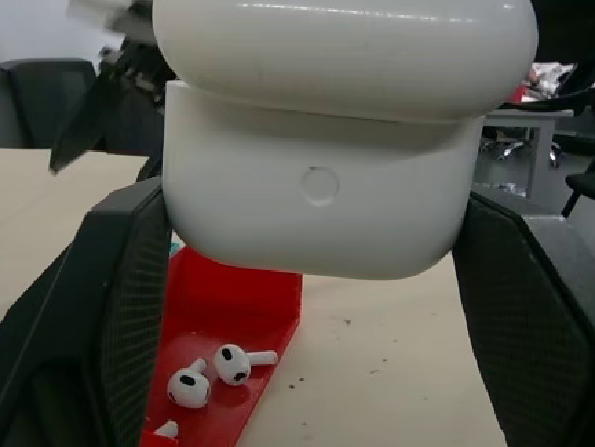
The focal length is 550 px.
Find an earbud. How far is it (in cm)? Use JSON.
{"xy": [186, 386], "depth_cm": 23.3}
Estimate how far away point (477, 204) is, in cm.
8.8
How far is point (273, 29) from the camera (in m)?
0.072
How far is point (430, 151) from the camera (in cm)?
8.3
